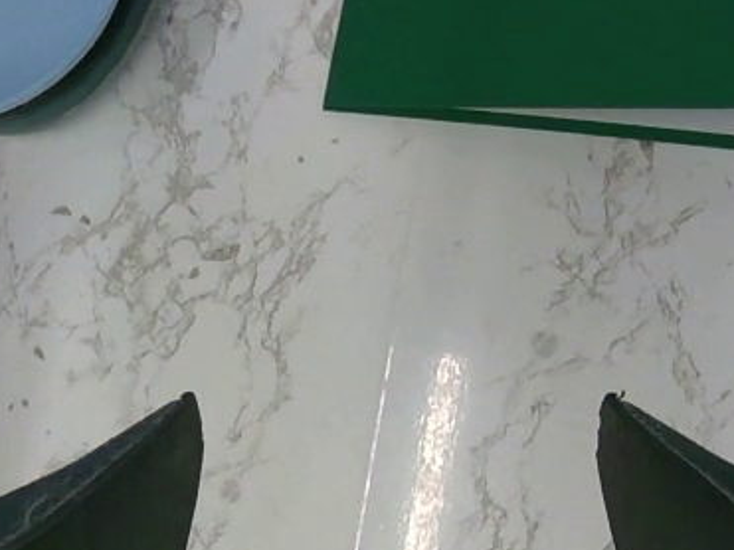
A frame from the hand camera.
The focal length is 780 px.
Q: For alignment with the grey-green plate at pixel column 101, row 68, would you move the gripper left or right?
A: left
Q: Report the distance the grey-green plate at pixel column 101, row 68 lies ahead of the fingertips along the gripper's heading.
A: 0.332m
